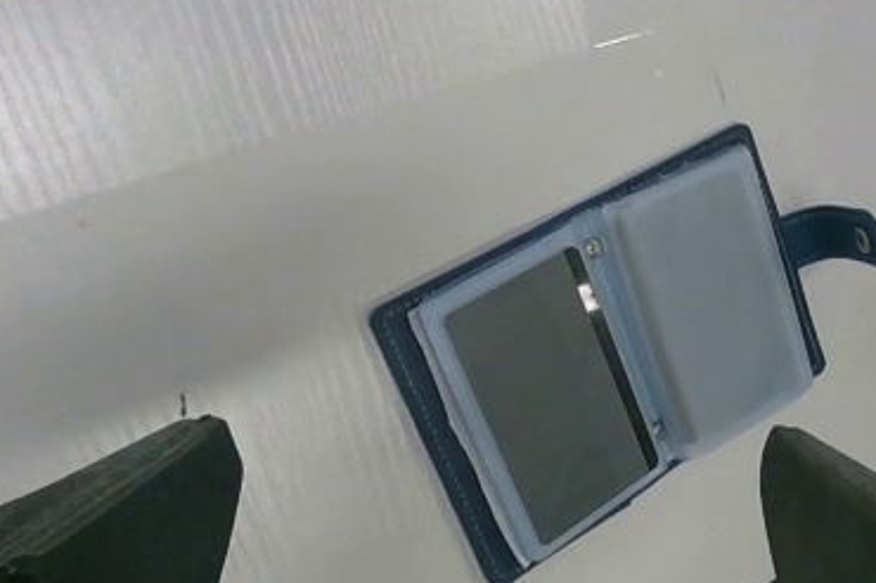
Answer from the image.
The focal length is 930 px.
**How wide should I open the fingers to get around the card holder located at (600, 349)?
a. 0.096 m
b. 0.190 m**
a

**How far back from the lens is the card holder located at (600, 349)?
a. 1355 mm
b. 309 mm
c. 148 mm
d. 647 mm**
b

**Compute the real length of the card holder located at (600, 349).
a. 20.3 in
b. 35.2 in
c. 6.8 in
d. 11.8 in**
c

